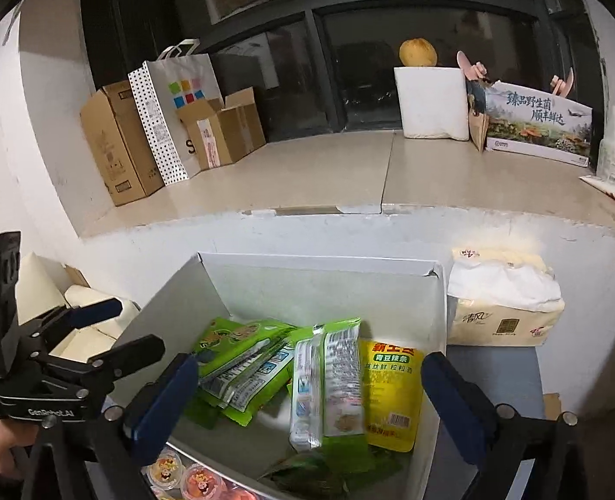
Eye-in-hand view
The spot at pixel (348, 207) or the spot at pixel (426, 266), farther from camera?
spot at pixel (348, 207)
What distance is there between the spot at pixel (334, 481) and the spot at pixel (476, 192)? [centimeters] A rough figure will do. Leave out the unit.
36
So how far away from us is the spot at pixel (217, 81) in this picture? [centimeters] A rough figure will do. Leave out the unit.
79
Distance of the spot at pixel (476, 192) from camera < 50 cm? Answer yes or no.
yes
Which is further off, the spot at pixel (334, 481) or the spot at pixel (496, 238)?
spot at pixel (496, 238)
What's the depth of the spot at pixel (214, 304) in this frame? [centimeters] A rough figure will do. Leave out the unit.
35
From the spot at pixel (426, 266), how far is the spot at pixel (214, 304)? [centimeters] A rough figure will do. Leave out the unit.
27
